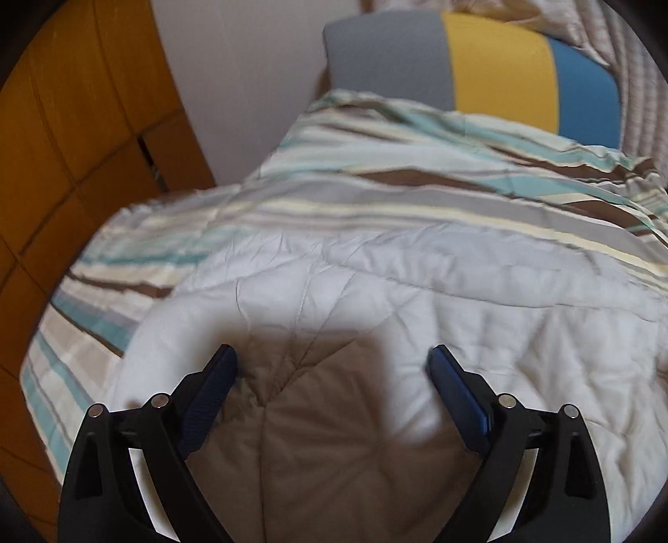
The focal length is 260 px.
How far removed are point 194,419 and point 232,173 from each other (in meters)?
1.608

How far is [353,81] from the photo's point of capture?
2.017ft

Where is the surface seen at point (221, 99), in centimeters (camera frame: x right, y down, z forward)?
(-59.2, -93.8, 101.5)

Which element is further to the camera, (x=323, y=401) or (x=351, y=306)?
(x=351, y=306)

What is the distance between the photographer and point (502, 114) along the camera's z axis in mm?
537

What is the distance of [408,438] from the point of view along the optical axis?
93mm

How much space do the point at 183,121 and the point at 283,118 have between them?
24.63 inches

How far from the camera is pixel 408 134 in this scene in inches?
19.11

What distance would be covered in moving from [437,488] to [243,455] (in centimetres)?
8.8

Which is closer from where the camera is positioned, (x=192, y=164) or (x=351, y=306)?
(x=351, y=306)

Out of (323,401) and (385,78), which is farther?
(385,78)

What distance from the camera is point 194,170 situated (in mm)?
1267

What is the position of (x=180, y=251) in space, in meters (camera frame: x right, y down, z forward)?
(-0.197, -0.034, 0.286)

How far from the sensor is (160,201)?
42.5cm

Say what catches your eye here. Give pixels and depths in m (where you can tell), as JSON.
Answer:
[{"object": "headboard", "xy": [472, 71]}, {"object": "striped bed", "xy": [376, 196], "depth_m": 0.284}, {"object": "large white quilted garment", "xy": [376, 301]}]

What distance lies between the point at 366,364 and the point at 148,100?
1.515 metres

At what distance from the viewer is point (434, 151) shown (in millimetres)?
366

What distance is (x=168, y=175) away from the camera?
1.087 m
